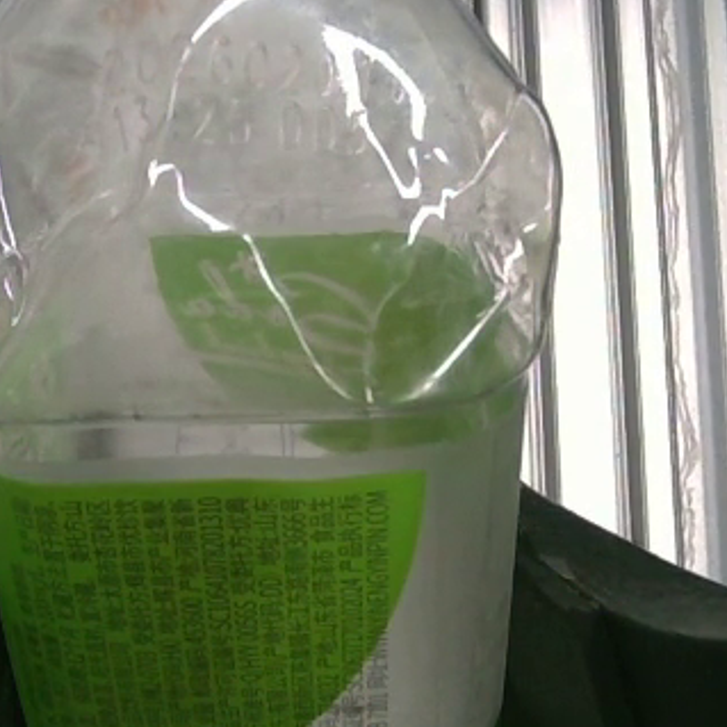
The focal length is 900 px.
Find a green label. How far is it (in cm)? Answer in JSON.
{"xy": [188, 621], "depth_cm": 7.5}
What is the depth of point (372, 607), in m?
0.074
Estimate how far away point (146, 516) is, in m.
0.072
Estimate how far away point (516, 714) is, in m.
0.086
